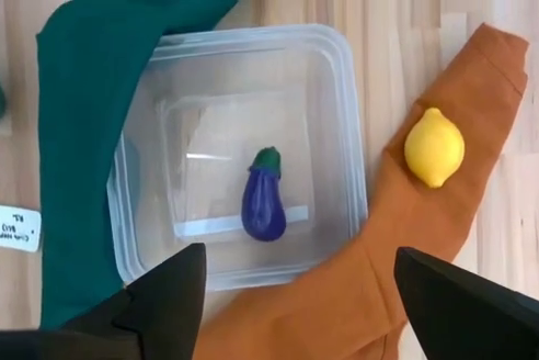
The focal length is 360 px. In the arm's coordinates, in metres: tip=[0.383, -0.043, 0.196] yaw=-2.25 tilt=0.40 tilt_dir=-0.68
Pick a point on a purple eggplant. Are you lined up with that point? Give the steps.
Purple eggplant: pixel (265, 203)
Spot straight below the gripper: (277, 234)
Gap right in the image ~ -0.009 m
Gap up in the image ~ 0.024 m
Image right, in the arm's axes = (cos(yaw), sin(yaw)) = (cos(-2.25), sin(-2.25)) = (-0.628, -0.778)
Image up, in the arm's axes = (-sin(yaw), cos(yaw)) = (0.778, -0.628)
Move = gap right * image right + gap up * image up = -0.009 * (-0.628, -0.778) + 0.024 * (0.778, -0.628) = (0.024, -0.008) m
New position = tip + move = (0.383, -0.043) + (0.024, -0.008) = (0.407, -0.051) m
Length of the move = sqrt(0.024**2 + (-0.008)**2) = 0.025 m
Lined up (within 0.02 m)? 0.025 >= 0.02, so no
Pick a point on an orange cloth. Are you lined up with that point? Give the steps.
Orange cloth: pixel (355, 307)
Spot straight below the gripper: (277, 234)
Gap right in the image ~ 0.054 m
Gap up in the image ~ -0.049 m
Image right, in the arm's axes = (cos(yaw), sin(yaw)) = (cos(-2.25), sin(-2.25)) = (-0.628, -0.778)
Image up, in the arm's axes = (-sin(yaw), cos(yaw)) = (0.778, -0.628)
Move = gap right * image right + gap up * image up = 0.054 * (-0.628, -0.778) + (-0.049) * (0.778, -0.628) = (-0.072, -0.011) m
New position = tip + move = (0.383, -0.043) + (-0.072, -0.011) = (0.311, -0.054) m
Length of the move = sqrt((-0.072)**2 + (-0.011)**2) = 0.073 m
Lined up (within 0.02 m)? 0.073 >= 0.02, so no
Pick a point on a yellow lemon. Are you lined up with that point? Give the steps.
Yellow lemon: pixel (434, 148)
Spot straight below the gripper: (277, 234)
Gap right in the image ~ 0.121 m
Gap up in the image ~ 0.067 m
Image right, in the arm's axes = (cos(yaw), sin(yaw)) = (cos(-2.25), sin(-2.25)) = (-0.628, -0.778)
Image up, in the arm's axes = (-sin(yaw), cos(yaw)) = (0.778, -0.628)
Move = gap right * image right + gap up * image up = 0.121 * (-0.628, -0.778) + 0.067 * (0.778, -0.628) = (-0.024, -0.136) m
New position = tip + move = (0.383, -0.043) + (-0.024, -0.136) = (0.359, -0.179) m
Length of the move = sqrt((-0.024)**2 + (-0.136)**2) = 0.138 m
Lined up (within 0.02 m)? 0.138 >= 0.02, so no
